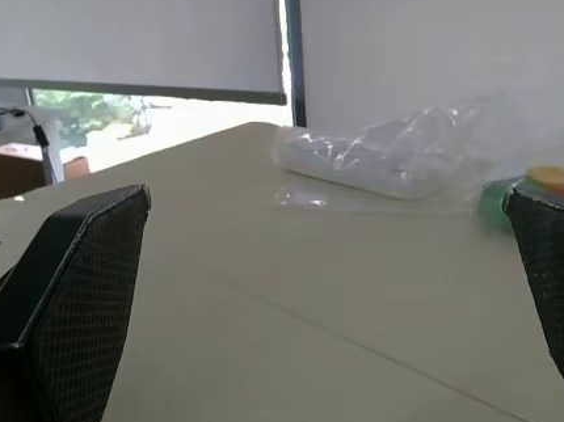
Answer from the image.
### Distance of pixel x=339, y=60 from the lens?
Roughly 83.8 cm

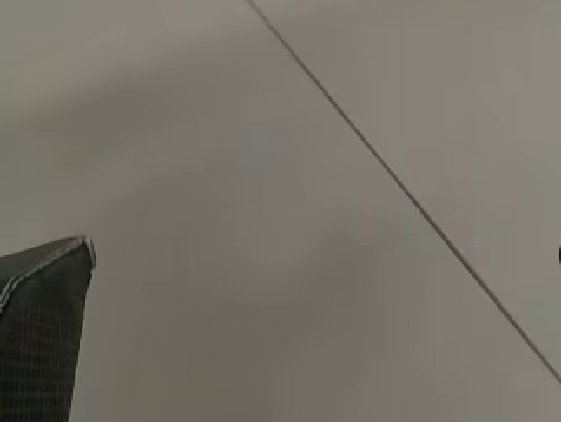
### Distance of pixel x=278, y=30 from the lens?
Roughly 25.6 cm

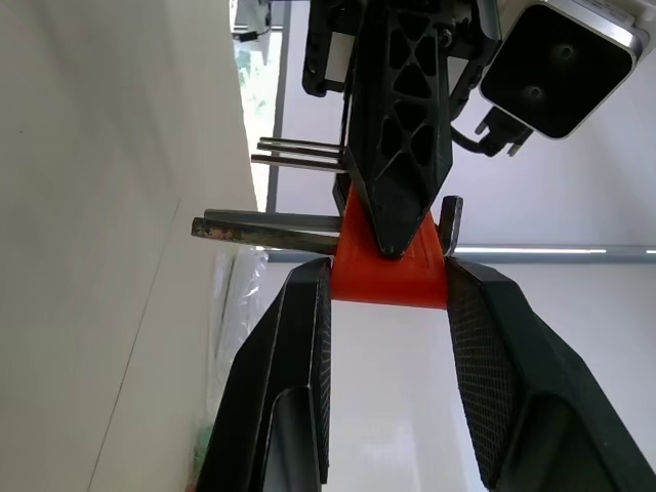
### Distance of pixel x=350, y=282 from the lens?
Roughly 9.2 cm

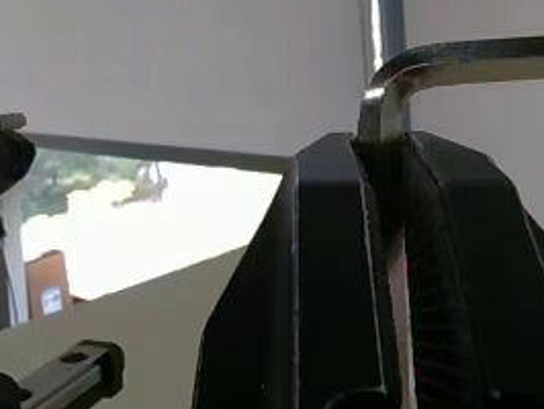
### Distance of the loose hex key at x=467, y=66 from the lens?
Roughly 9.9 cm

